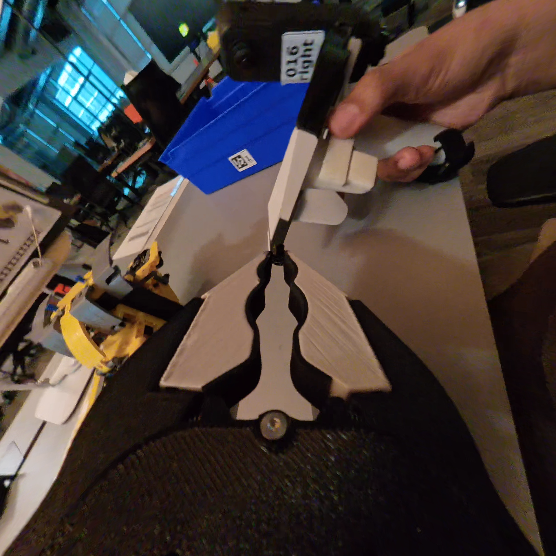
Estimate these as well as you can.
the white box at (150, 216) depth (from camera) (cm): 64.9
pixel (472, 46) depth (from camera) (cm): 13.8
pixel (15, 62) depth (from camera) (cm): 469.2
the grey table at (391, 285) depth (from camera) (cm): 17.9
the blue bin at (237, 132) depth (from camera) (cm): 34.1
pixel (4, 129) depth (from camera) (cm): 475.8
